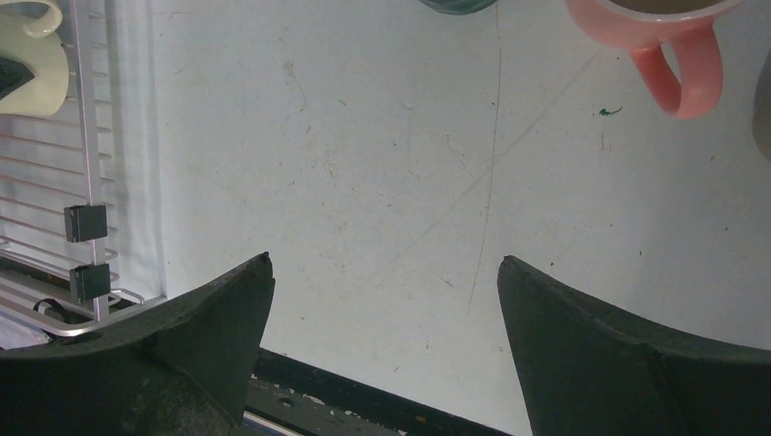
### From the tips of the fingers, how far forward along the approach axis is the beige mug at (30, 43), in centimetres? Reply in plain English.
Ignoring sideways offset, the beige mug at (30, 43) is ahead of the fingertips along the gripper's pointing direction by 24.2 centimetres.

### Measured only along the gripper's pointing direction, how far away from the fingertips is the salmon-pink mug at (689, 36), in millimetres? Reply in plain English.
Counting only the direction the gripper points, the salmon-pink mug at (689, 36) is ahead of the jaw tips by 70 millimetres.

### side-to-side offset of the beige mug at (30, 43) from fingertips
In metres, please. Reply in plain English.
Measured sideways from the fingers, the position of the beige mug at (30, 43) is 0.301 metres to the left.

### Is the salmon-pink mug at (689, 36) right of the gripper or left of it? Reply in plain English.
Compared with the jaws, the salmon-pink mug at (689, 36) is off to the right.

